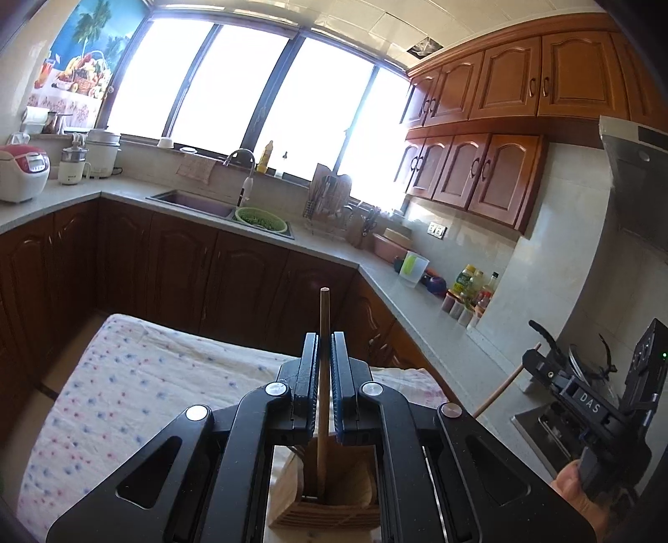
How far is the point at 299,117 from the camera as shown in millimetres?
1615

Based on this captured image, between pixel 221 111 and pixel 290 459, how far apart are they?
6.523ft

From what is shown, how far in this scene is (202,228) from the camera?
42.83 inches

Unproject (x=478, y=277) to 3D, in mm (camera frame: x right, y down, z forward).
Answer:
(775, 18, 1109)

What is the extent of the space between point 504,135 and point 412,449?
127.3 centimetres

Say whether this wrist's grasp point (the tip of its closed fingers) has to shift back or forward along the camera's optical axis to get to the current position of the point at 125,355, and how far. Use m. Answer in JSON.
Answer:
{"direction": "forward", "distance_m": 0.203}

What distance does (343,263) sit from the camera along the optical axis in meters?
1.283

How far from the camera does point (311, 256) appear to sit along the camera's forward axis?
1243 millimetres

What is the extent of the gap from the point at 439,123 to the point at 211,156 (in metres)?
1.488

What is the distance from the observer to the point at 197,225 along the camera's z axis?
1078 mm

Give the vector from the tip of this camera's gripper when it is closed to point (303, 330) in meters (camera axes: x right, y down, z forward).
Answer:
(-0.097, 0.270, 1.258)

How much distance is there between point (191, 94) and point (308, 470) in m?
2.138

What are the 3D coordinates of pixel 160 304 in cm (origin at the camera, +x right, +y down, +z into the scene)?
(-85.5, 15.8, 117.0)

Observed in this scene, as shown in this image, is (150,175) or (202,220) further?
(150,175)

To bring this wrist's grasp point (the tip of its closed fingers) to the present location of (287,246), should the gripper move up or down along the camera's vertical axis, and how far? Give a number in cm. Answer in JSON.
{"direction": "up", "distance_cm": 16.7}

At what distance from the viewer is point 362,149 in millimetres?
1792

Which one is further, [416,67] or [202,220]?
[416,67]

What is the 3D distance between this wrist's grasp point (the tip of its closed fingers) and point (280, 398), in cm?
6.0

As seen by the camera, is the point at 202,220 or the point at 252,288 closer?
the point at 202,220

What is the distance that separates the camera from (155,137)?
1.416 m

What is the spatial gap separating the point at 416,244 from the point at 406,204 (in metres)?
0.403

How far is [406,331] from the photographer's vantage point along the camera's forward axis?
821 mm

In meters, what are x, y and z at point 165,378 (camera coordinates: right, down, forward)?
(-0.255, 0.170, 0.341)

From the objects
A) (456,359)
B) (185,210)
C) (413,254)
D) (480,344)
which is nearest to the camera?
(456,359)

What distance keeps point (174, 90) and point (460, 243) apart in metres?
2.244

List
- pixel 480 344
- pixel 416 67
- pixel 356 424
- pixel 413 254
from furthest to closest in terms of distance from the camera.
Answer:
1. pixel 416 67
2. pixel 413 254
3. pixel 480 344
4. pixel 356 424

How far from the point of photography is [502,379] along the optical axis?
62.5 centimetres
